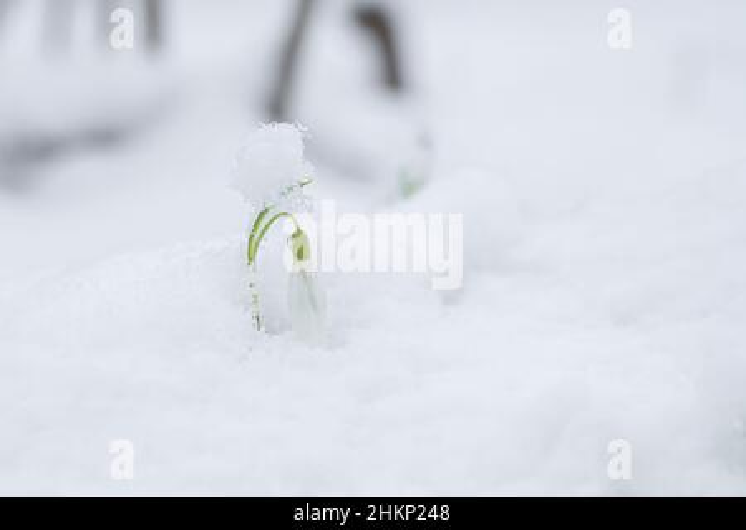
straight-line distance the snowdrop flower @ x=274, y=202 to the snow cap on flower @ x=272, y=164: 1cm
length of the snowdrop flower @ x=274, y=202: 5cm
